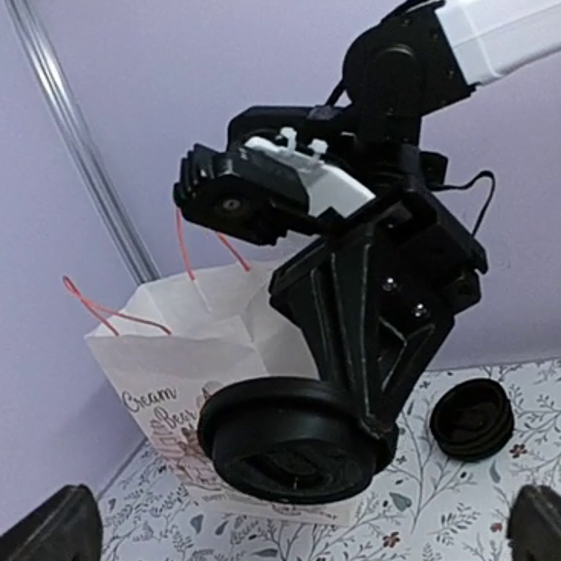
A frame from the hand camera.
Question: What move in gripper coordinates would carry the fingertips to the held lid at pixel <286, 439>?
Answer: Left by 0.3 inches / down by 2.1 inches / forward by 2.9 inches

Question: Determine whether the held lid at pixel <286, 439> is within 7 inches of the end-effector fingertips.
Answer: Yes

